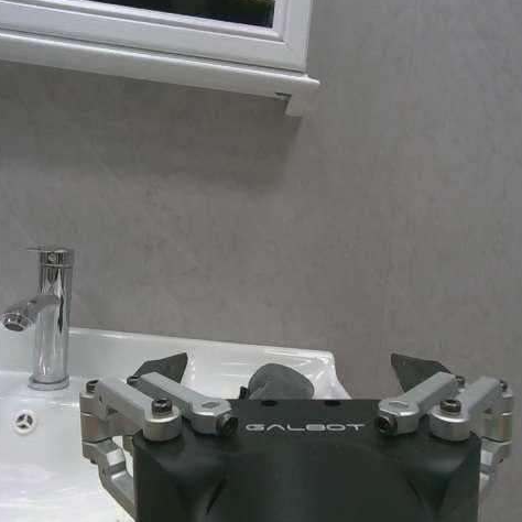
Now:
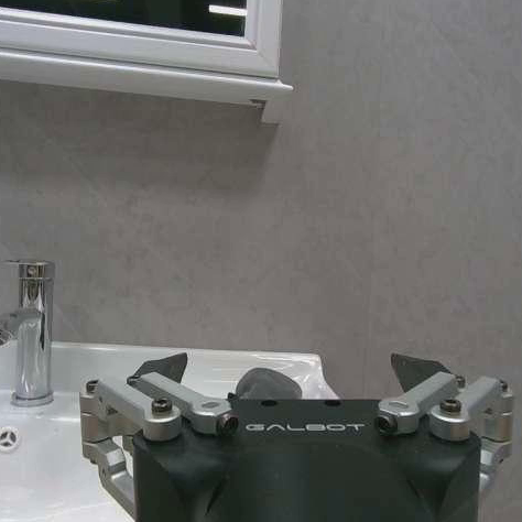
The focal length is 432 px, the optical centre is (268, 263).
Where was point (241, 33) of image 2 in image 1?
[269, 24]
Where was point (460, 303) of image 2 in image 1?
[478, 307]
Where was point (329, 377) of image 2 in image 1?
[342, 375]
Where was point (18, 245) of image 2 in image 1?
[38, 230]
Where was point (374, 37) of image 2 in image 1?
[405, 31]
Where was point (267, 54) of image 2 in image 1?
[294, 47]
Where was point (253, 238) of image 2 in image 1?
[272, 232]
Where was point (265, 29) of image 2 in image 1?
[294, 20]
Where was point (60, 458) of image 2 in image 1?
[74, 443]
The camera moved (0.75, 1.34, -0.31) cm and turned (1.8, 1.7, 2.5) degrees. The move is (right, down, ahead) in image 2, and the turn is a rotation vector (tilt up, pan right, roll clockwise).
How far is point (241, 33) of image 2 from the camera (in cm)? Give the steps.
Same point in image 1: (269, 24)
Lens distortion: small
With the camera's turn undone = (269, 24) rotated by (-1.8, -1.7, -2.5) degrees = (246, 42)
Parallax in y = 42 - 33 = 9 px, too small to triangulate
Depth by eye ~ 58.6 cm
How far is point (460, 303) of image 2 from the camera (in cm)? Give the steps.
Same point in image 1: (478, 307)
Lens distortion: small
With the camera's turn undone = (478, 307) rotated by (-1.8, -1.7, -2.5) degrees = (465, 311)
Parallax in y = 311 - 303 = 8 px, too small to triangulate
Depth by eye ~ 71.7 cm
